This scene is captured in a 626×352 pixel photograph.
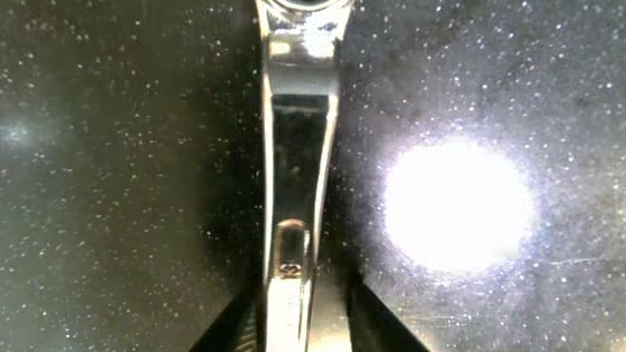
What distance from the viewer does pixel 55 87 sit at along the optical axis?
3.13 inches

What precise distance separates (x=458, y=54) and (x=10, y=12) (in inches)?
3.88

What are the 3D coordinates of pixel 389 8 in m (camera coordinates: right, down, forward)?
(0.016, -0.036, 0.077)

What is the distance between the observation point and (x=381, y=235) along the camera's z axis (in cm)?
9.2

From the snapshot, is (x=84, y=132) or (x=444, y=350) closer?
(x=84, y=132)

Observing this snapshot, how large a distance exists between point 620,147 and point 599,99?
1.3 centimetres

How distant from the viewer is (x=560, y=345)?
103 mm

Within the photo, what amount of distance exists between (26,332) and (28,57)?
0.075 meters

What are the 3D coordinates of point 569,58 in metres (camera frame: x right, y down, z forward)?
(0.057, -0.026, 0.082)

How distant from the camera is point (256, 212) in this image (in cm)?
8.9

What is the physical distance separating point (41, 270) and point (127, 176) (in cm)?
3.7

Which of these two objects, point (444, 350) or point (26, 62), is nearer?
point (26, 62)

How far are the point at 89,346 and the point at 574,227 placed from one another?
0.439 ft

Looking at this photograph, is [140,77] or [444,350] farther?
[444,350]

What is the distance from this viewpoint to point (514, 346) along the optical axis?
10.5cm

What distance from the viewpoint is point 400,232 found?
0.302ft

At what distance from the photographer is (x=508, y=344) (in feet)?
0.344

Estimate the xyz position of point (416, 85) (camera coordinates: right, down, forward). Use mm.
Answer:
(23, -20, 82)

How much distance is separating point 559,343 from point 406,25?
0.315 ft

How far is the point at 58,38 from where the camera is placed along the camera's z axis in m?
0.077

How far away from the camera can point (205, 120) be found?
0.083 m
